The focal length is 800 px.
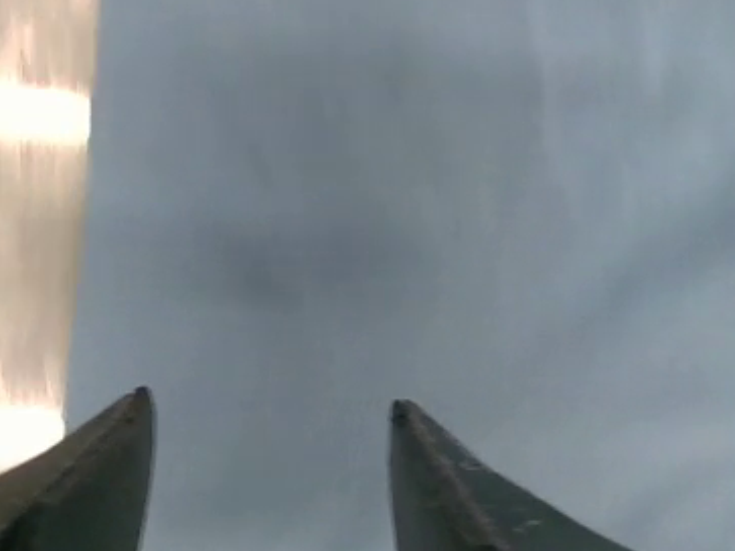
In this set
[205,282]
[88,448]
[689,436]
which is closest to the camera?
[88,448]

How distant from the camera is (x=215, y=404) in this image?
0.780 ft

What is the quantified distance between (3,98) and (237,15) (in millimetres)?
68

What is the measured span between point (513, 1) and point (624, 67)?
0.137ft

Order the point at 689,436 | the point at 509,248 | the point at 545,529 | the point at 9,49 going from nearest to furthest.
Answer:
the point at 545,529, the point at 9,49, the point at 509,248, the point at 689,436

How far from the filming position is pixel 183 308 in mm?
230

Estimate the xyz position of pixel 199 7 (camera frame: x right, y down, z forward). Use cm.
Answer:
(-4.6, -7.3, 21.7)

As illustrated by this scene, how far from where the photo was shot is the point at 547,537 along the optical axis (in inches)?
3.31

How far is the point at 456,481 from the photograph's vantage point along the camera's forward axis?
10.1 centimetres

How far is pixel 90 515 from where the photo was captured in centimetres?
10.3

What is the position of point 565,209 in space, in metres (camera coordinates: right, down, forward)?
(0.062, -0.020, 0.257)

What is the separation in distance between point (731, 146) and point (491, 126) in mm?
84

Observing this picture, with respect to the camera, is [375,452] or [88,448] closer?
[88,448]

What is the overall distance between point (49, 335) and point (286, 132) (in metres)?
0.090

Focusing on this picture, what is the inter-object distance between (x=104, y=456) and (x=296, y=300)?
13.1 cm

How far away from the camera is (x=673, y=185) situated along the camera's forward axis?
0.265m

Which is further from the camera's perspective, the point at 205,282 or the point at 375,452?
the point at 375,452

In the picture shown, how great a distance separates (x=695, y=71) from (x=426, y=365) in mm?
125

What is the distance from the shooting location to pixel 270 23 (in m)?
0.223

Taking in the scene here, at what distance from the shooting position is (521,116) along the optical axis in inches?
9.74

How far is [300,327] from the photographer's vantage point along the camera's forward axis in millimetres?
241

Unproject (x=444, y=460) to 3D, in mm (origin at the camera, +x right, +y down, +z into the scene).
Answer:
(11, 26, 110)
